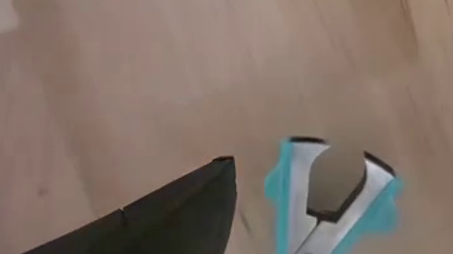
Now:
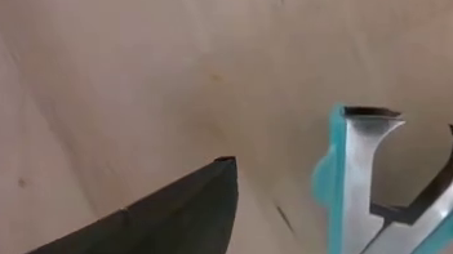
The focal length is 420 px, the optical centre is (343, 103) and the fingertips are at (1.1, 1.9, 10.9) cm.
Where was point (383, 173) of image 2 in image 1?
[316, 184]
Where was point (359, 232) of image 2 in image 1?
[299, 229]
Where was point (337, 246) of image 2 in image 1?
[283, 241]
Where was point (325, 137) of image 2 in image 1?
[275, 157]
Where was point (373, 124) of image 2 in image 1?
[310, 147]
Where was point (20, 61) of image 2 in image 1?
[52, 98]
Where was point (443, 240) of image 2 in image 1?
[358, 235]
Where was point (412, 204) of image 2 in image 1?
[338, 209]
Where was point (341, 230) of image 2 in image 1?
[286, 227]
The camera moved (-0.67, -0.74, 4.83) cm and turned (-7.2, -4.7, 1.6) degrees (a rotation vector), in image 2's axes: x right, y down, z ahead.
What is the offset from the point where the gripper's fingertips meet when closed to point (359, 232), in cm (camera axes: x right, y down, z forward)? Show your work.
Same point in image 1: (299, 229)
Lens distortion: small
Without the rotation = (299, 229) rotated by (7.2, 4.7, -1.6) degrees = (337, 173)
Parallax in y = 173 − 232 = -59 px
Pixels from centre = 173 − 103 = 70 px
Depth = (focal length × move down − pixels from centre × move ahead) / parallax = (420 × (-0.74) − 70 × 4.83) / (-59) = (-310.8 − 338.1) / (-59) = -648.9 / (-59) = 11.0 cm
Right of the camera = (x − centre x) × depth / focal length = (359 − 343) × 11.0 / 420 = 0.4 cm
Down from the camera = (y − centre y) × depth / focal length = (232 − 103) × 11.0 / 420 = 3.4 cm
From the fingertips = (right, down, depth) − fingertips = (0.4, 3.4, 11.0) − (1.1, 1.9, 10.9) = (-0.7, 1.5, 0.1) cm
Between the fingers? maybe
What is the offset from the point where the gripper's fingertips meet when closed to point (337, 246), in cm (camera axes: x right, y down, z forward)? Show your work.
Same point in image 1: (283, 241)
Lens distortion: small
Without the rotation = (283, 241) rotated by (7.2, 4.7, -1.6) degrees = (322, 185)
Parallax in y = 185 − 246 = -61 px
Pixels from centre = 185 − 103 = 82 px
Depth = (focal length × move down − pixels from centre × move ahead) / parallax = (420 × (-0.74) − 82 × 4.83) / (-61) = (-310.8 − 396.06) / (-61) = -706.86 / (-61) = 11.6 cm
Right of the camera = (x − centre x) × depth / focal length = (337 − 343) × 11.6 / 420 = -0.2 cm
Down from the camera = (y − centre y) × depth / focal length = (246 − 103) × 11.6 / 420 = 3.9 cm
From the fingertips = (right, down, depth) − fingertips = (-0.2, 3.9, 11.6) − (1.1, 1.9, 10.9) = (-1.3, 2.0, 0.7) cm
Between the fingers? no
